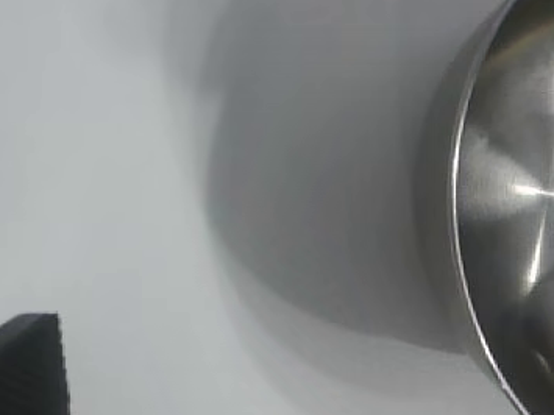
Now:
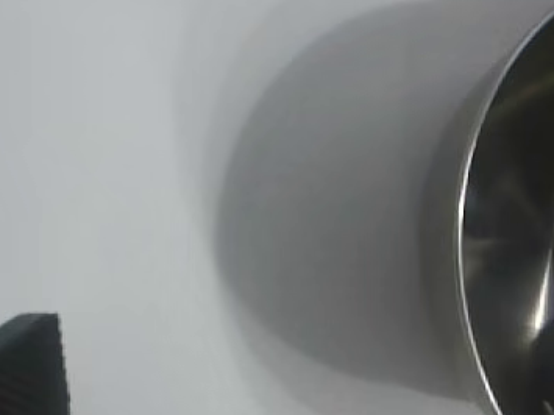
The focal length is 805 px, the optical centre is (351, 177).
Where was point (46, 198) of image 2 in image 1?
[32, 150]
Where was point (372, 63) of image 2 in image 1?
[365, 12]
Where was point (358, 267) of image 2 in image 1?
[351, 220]
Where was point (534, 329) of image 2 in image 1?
[529, 283]
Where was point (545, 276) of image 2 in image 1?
[540, 230]
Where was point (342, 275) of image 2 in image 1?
[335, 228]
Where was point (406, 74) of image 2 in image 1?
[400, 24]
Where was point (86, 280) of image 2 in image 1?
[76, 233]
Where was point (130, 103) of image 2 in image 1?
[117, 53]
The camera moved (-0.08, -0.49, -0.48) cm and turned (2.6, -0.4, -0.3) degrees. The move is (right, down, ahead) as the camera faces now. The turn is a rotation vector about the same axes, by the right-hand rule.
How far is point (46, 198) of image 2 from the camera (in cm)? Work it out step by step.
In image 1: (32, 150)
Lens distortion: small
With the camera's turn undone = (32, 150) rotated by (-2.6, 0.4, 0.3) degrees = (39, 185)
Disparity in y = 185 - 198 = -13 px
Pixels from centre = 185 - 177 = 8 px
Depth = (focal length * move down - pixels from centre * move ahead) / disparity = (805 * (-0.49) - 8 * (-0.48)) / (-13) = (-394.45 - (-3.84)) / (-13) = -390.61 / (-13) = 30.0 cm
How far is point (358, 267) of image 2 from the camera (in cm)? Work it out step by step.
In image 1: (351, 220)
Lens distortion: small
With the camera's turn undone = (351, 220) rotated by (-2.6, 0.4, 0.3) degrees = (356, 257)
Disparity in y = 257 - 267 = -10 px
Pixels from centre = 257 - 177 = 80 px
Depth = (focal length * move down - pixels from centre * move ahead) / disparity = (805 * (-0.49) - 80 * (-0.48)) / (-10) = (-394.45 - (-38.4)) / (-10) = -356.05 / (-10) = 35.6 cm
